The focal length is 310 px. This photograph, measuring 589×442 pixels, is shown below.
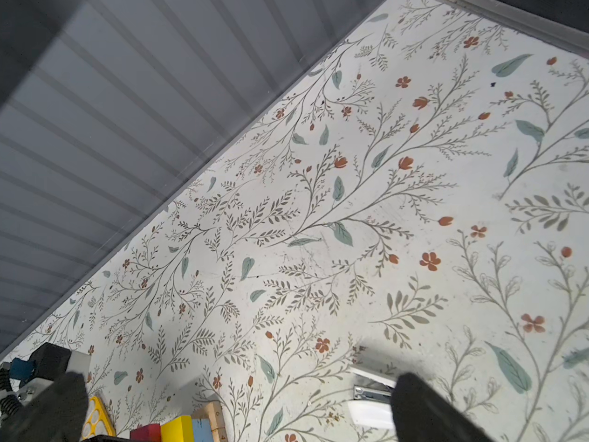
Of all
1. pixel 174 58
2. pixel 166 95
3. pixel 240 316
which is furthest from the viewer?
pixel 166 95

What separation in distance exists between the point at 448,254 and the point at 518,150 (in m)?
0.109

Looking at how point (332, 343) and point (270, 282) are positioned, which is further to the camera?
point (270, 282)

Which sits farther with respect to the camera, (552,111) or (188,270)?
(188,270)

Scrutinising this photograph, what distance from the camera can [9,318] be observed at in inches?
24.12

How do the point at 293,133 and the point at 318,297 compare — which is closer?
the point at 318,297

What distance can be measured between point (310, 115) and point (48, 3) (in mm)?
350

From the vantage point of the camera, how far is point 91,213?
0.527 metres

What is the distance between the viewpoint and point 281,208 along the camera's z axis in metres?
0.422

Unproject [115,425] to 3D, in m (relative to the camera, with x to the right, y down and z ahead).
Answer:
(-0.252, 0.269, 0.410)

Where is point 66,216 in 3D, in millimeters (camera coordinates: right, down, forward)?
(-415, -7, 507)

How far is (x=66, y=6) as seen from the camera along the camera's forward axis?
1.052ft

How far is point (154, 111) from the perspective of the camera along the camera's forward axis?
45.4cm

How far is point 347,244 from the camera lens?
363 mm

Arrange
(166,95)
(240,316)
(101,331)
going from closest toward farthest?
(240,316), (166,95), (101,331)

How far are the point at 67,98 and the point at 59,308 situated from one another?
42.3 cm

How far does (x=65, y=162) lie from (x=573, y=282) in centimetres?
60.5

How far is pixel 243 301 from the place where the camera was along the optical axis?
0.394m

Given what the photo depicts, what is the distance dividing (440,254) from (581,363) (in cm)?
10.8

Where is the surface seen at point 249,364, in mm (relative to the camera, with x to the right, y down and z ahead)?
(-54, 153, 359)

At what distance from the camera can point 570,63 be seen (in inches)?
13.13

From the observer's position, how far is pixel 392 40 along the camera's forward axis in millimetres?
442

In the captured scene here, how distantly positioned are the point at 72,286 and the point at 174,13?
581 millimetres
